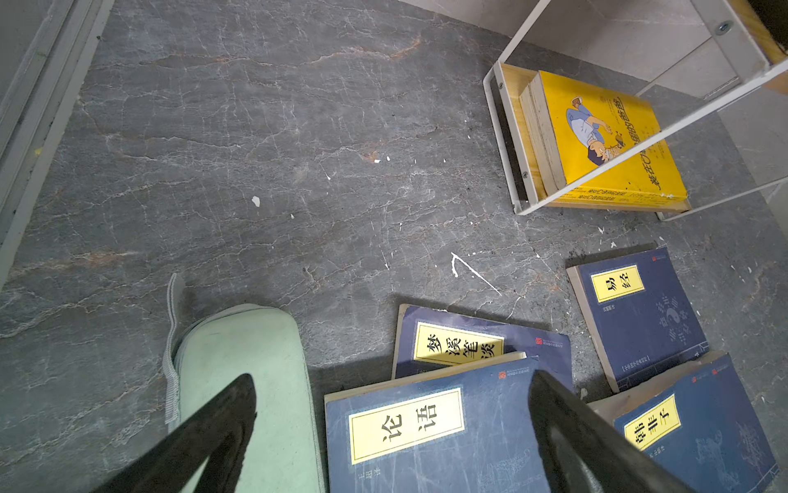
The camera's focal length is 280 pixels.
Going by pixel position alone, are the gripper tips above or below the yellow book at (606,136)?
In the picture, the gripper tips are below the yellow book at (606,136).
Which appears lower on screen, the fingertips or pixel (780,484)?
In the 2D image, pixel (780,484) appears lower than the fingertips.
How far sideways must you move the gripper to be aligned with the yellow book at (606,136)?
About 27 cm right.
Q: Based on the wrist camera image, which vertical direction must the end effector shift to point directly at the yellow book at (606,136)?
Move the hand up.
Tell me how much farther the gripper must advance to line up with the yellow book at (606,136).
Around 30 cm to go.
